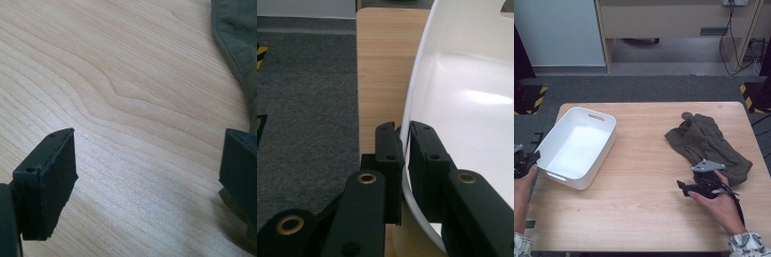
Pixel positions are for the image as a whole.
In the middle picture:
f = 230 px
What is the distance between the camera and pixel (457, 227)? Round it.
About 0.06 metres.
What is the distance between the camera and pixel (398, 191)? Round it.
About 0.08 metres.
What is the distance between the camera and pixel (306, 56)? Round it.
About 1.27 metres.
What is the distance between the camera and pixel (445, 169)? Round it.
About 0.08 metres.
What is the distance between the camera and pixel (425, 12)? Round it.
About 0.37 metres.
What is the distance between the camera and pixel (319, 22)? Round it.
About 1.41 metres.
